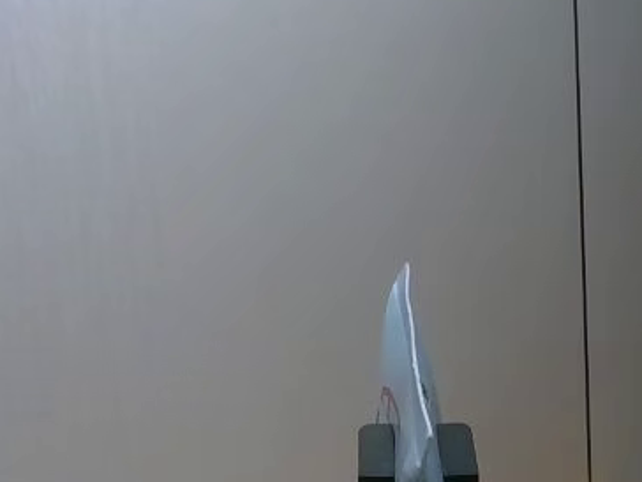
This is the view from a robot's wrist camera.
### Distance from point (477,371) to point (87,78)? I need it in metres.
0.339

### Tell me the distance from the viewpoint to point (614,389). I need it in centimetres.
61.7

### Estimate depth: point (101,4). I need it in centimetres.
40.2

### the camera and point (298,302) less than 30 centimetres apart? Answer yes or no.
no

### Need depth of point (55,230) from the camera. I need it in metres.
0.386

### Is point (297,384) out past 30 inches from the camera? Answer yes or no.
no

